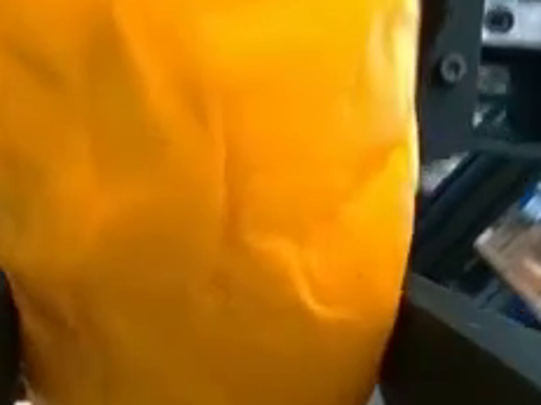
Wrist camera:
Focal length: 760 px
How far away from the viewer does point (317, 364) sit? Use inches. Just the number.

3.4

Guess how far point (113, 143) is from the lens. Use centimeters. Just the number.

7.6

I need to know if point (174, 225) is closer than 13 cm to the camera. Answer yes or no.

yes

